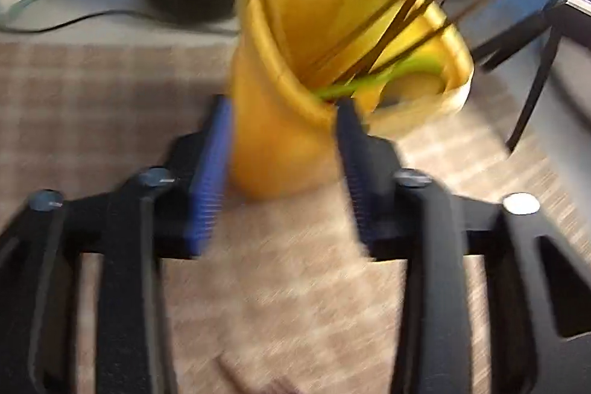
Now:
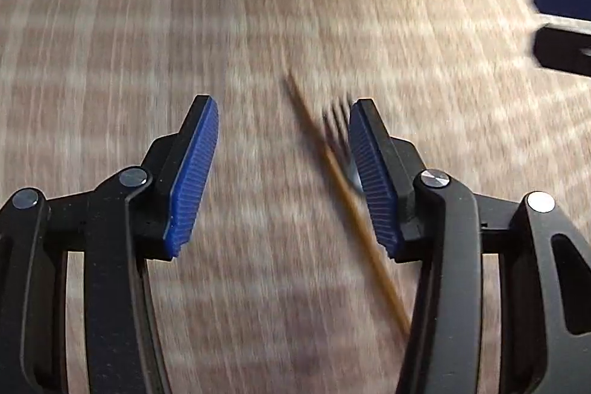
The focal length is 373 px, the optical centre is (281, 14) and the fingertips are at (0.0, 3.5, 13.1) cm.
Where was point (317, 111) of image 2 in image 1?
[252, 380]
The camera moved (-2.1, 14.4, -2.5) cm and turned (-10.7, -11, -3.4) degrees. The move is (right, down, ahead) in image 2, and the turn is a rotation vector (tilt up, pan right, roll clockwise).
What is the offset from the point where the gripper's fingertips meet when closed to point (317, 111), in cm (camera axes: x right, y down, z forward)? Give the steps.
In image 1: (252, 380)
Lens distortion: too large to triangulate
Depth by eye ≈ 21.8 cm
Right of the camera ≈ 2.2 cm
Down from the camera ≈ 5.8 cm
Offset = (right, down, depth) − fingertips = (2.2, 5.8, 21.8) − (0.0, 3.5, 13.1) = (2.2, 2.3, 8.7) cm
Between the fingers? no
